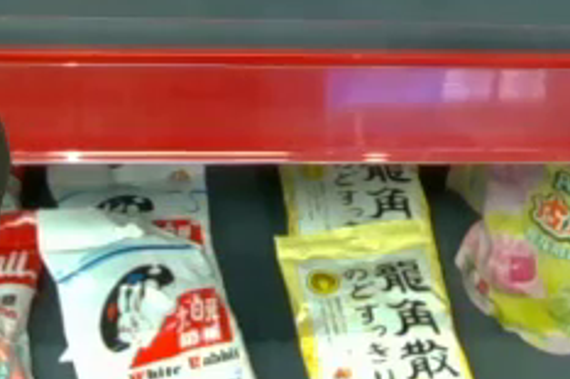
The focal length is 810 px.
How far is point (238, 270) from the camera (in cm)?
66.7
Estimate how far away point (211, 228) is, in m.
0.69
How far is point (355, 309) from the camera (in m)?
0.63
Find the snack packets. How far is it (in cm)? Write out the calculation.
Pixel: (385, 341)
Endpoints: (303, 355), (451, 321)
Span in pixels = √((451 - 303)² + (355 - 321)²) = 152 px
Physical span ≈ 12.0 cm
Depth = focal length · physical span / span in pixels = 810 · 12.0 / 152 = 63.9 cm
